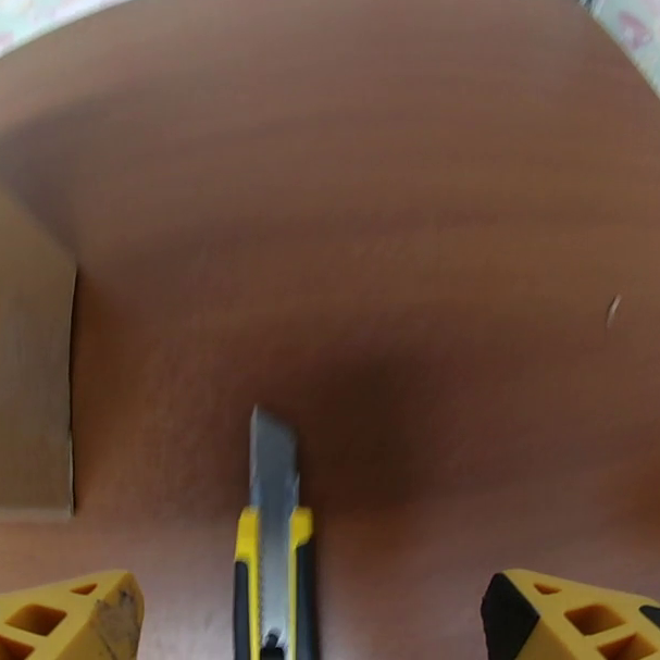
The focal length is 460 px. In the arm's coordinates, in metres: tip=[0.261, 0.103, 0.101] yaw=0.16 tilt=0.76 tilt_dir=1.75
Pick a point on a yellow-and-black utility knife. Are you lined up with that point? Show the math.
Yellow-and-black utility knife: pixel (272, 544)
Where the gripper would land, going straight down: (331, 546)
Error right in the image ≈ -0.023 m
Error up in the image ≈ 0.001 m
Image right, in the arm's axes = (cos(yaw), sin(yaw)) = (cos(0.16), sin(0.16)) = (0.987, 0.159)
Image up, in the arm's axes = (-sin(yaw), cos(yaw)) = (-0.159, 0.987)
Move = error right × image right + error up × image up = -0.023 × (0.987, 0.159) + 0.001 × (-0.159, 0.987) = (-0.023, -0.003) m
Target = tip + move = (0.261, 0.103) + (-0.023, -0.003) = (0.238, 0.100) m
Distance to move = √((-0.023)² + (-0.003)²) = 0.023 m
Lined up (within 0.02 m)? 0.023 ≥ 0.02, so no
